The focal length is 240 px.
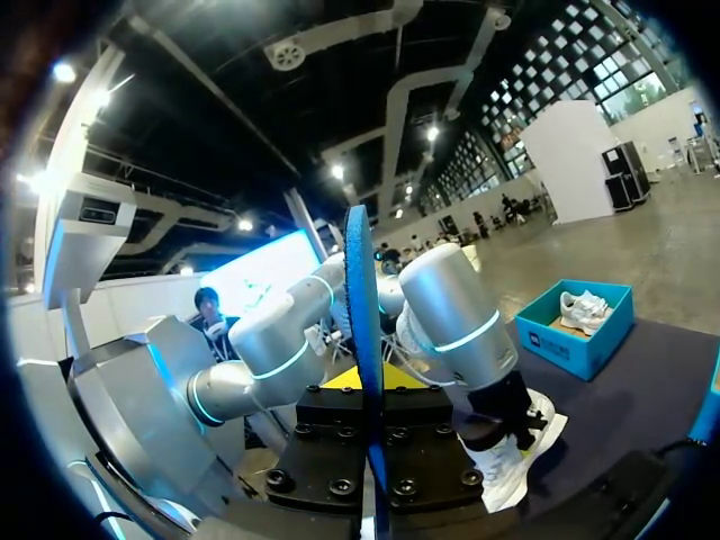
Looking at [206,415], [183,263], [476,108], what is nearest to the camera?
[206,415]

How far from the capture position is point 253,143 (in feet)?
13.640

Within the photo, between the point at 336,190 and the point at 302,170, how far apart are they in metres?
1.348

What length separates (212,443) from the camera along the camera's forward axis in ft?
1.096

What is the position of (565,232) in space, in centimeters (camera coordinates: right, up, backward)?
(436.6, 102.0, -410.5)

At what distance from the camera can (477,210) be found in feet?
22.563

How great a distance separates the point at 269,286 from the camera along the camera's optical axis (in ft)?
5.886

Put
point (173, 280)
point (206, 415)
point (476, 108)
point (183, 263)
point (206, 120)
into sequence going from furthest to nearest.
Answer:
1. point (476, 108)
2. point (183, 263)
3. point (206, 120)
4. point (173, 280)
5. point (206, 415)

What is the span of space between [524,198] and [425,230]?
345.5 cm

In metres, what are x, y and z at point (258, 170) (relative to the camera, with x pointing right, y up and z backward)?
(-2.847, 2.568, -4.811)

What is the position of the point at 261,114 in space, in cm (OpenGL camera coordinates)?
(-237.5, 337.5, -364.1)

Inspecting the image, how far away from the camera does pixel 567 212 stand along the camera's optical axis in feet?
14.558

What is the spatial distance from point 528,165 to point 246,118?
24.210ft

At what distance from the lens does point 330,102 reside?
164.71 inches

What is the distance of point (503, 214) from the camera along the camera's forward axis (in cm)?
667.6

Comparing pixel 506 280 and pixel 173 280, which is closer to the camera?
pixel 173 280

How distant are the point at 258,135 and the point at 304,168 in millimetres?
1610

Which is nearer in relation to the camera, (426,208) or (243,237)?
(243,237)

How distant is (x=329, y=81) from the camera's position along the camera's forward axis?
365.7 cm

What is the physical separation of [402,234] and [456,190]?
2.320m

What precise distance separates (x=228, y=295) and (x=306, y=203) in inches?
210.77

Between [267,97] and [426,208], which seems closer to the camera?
[267,97]

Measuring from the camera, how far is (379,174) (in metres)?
6.855
